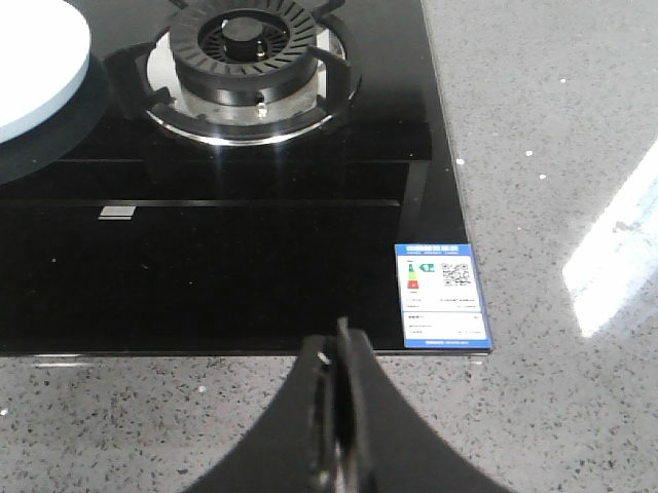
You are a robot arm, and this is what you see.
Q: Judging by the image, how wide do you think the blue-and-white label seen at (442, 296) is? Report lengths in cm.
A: Best guess: 4.7 cm.
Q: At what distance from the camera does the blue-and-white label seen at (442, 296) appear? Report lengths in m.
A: Estimated at 0.287 m.
